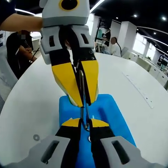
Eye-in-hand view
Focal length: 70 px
the surface at 138,72 depth estimate	0.548 metres
depth of the surface at 43,79	0.268 metres
more remote of the surface at 85,38 and the surface at 136,56	the surface at 136,56
d(the surface at 117,125, the surface at 141,113)	0.151 metres
the surface at 117,125 depth	0.132 metres
